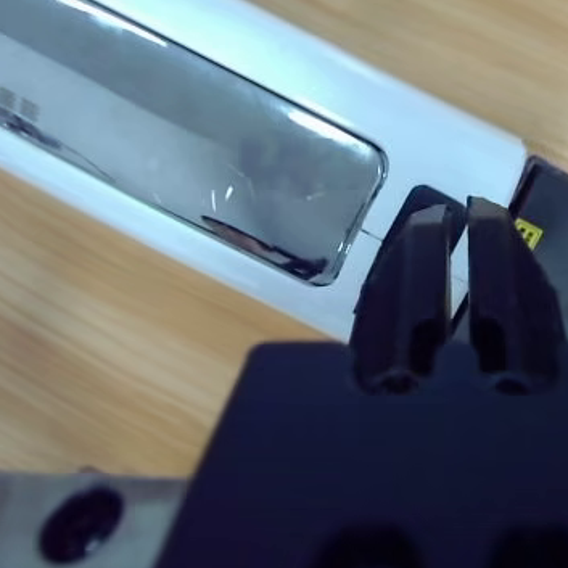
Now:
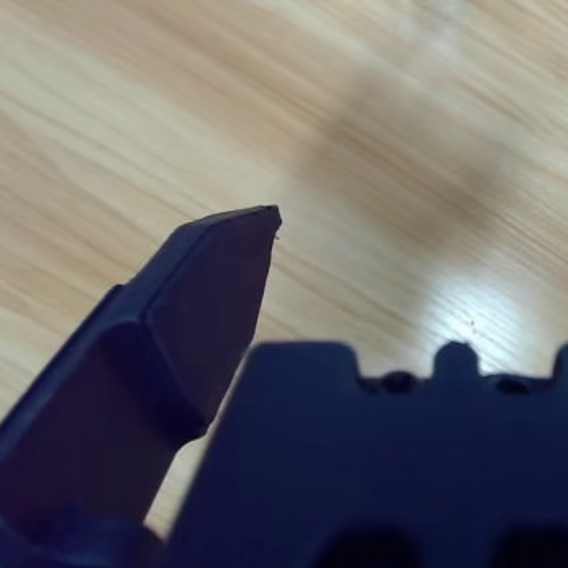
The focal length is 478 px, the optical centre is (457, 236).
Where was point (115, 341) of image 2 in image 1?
on the gripper
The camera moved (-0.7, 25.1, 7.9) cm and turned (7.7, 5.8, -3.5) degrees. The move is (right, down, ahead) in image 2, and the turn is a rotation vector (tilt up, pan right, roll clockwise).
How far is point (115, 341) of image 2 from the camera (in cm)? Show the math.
In image 1: it moves with the camera, so can't triangulate
Estimated depth ~ 7.1 cm
